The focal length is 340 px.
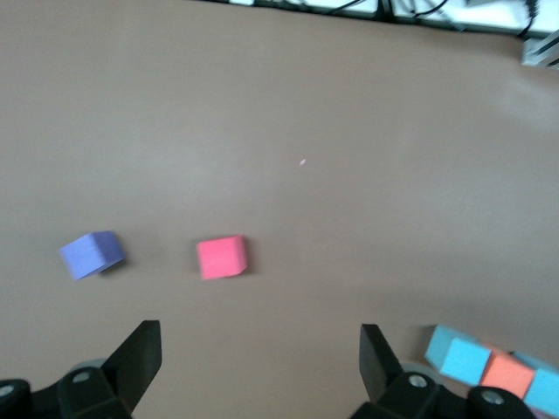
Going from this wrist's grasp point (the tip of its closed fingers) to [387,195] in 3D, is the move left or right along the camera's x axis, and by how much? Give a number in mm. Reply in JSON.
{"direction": "right", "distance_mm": 189}

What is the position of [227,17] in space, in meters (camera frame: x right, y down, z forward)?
(-0.096, -0.343, 0.589)

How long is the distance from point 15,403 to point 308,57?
596 millimetres

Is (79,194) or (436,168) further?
(79,194)

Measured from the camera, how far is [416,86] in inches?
22.41

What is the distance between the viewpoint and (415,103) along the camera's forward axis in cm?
57.0

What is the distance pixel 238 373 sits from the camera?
601mm

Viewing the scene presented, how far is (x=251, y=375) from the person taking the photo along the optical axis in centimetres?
59.9

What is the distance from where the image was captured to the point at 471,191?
0.567 m

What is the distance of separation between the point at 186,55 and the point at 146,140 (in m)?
0.167

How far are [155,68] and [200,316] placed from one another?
0.450 meters

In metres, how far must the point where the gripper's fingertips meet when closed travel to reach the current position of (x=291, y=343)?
0.461

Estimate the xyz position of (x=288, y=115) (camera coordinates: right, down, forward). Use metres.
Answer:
(0.011, -0.169, 0.585)

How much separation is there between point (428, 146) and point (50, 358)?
782mm

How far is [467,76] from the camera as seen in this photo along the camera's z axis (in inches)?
22.17

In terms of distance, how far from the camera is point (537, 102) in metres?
0.556

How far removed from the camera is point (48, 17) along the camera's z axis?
24.09 inches

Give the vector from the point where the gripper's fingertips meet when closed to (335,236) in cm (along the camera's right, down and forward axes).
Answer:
(10.2, -2.1, 42.0)

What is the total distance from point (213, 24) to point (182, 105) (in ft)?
0.493

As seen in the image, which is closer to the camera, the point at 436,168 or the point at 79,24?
the point at 436,168

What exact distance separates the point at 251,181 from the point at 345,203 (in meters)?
0.166

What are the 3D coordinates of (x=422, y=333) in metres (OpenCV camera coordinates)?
(0.241, 0.206, 0.578)

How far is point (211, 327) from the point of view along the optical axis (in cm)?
60.3

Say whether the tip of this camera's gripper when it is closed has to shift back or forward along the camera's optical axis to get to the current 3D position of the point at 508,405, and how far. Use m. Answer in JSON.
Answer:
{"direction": "back", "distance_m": 0.072}

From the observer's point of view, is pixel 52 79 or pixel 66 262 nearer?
pixel 66 262
